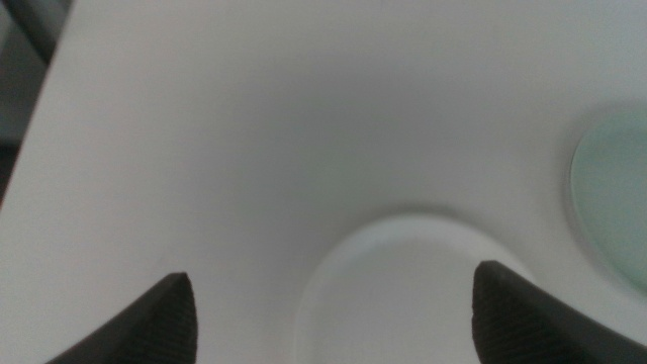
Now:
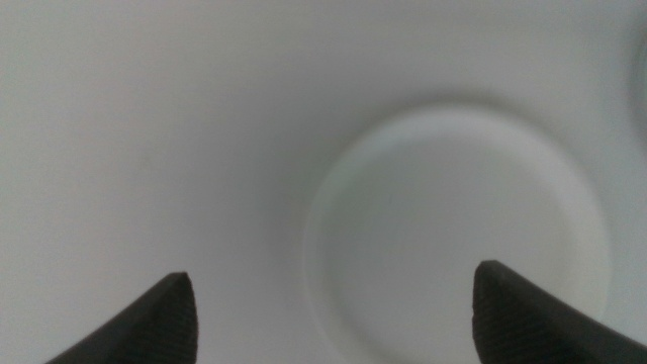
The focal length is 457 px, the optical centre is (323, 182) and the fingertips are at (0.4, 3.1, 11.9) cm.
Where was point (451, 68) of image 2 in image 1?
[416, 185]
